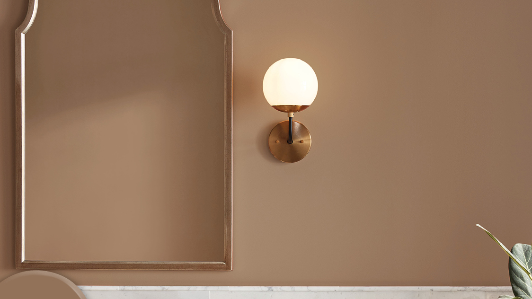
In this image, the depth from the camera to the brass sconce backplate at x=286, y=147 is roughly 1711 millimeters.
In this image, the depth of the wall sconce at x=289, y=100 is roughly 1626 millimeters.
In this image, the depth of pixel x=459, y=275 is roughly 1729 millimeters.
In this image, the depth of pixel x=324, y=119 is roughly 1733 millimeters.
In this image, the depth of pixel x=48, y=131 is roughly 1724 millimeters.
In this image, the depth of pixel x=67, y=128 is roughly 1726 millimeters.
